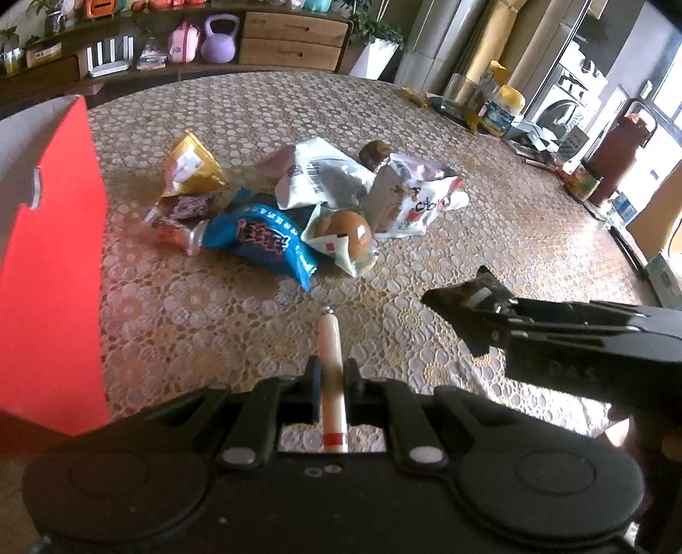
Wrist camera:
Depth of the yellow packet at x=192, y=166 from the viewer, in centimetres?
22.3 centimetres
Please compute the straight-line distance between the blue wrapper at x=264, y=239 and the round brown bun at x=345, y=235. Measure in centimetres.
5.4 centimetres
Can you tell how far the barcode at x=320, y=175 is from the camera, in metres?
0.234 metres
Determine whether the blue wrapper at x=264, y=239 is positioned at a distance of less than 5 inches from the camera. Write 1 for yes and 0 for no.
0
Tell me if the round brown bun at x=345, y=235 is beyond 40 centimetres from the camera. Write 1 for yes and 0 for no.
0
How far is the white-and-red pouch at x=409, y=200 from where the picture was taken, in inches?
9.1 inches
